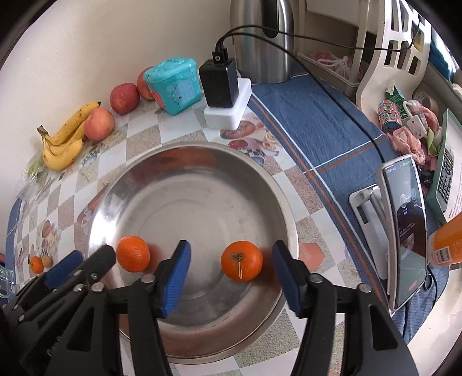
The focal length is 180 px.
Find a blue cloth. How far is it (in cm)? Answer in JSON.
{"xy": [317, 130], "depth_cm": 22.8}
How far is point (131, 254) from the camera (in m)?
0.149
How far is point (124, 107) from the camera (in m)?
0.299
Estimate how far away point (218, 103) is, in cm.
21.8
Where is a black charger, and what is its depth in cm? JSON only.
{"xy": [219, 84], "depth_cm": 18.8}
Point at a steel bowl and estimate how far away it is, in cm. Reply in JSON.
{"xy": [199, 185], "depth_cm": 20.7}
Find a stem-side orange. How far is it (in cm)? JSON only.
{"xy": [241, 261], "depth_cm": 13.7}
